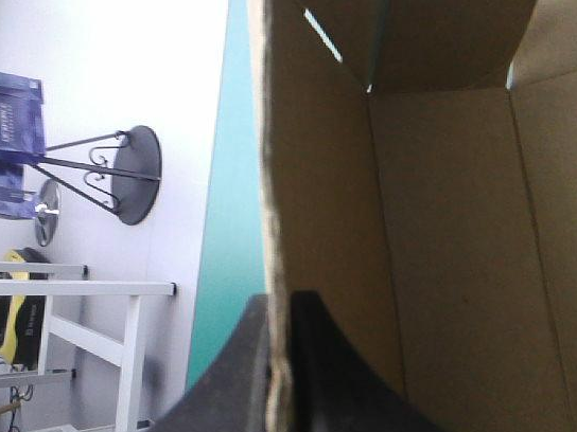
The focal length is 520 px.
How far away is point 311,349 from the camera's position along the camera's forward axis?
0.091 m

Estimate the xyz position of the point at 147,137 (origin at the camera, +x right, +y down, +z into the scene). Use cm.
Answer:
(-85.6, -48.3, 316.7)

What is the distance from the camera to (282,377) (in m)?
0.091

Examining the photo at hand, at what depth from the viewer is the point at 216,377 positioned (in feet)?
0.273

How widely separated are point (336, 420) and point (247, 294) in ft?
1.812

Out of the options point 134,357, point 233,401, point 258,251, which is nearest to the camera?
point 233,401

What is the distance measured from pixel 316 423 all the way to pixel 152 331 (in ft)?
10.050

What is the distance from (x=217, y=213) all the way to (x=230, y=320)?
0.464 feet

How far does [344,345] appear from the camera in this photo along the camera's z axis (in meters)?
0.092

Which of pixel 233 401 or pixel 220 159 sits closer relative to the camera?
pixel 233 401

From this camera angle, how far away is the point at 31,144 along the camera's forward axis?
284.8 cm

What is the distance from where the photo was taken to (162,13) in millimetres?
3102

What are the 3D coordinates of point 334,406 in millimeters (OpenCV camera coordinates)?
(6, 26, 74)

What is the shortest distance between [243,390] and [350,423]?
1.7 centimetres

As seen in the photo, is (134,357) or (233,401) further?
(134,357)

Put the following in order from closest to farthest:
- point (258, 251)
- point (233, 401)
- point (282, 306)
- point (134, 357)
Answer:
1. point (233, 401)
2. point (282, 306)
3. point (258, 251)
4. point (134, 357)

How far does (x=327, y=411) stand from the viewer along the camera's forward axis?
7.3cm

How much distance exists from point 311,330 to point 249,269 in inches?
20.61

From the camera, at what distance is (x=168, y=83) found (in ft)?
9.838

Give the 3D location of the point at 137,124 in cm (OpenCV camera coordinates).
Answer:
(-92.7, -56.5, 318.7)

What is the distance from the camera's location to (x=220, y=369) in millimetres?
86

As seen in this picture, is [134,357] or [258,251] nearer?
[258,251]

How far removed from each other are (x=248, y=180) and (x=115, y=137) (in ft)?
9.598
